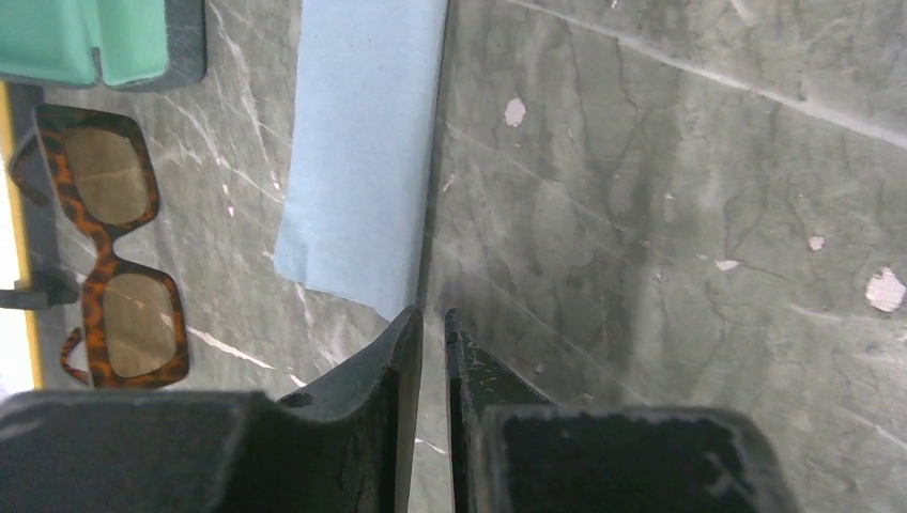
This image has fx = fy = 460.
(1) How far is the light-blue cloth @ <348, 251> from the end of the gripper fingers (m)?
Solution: 0.044
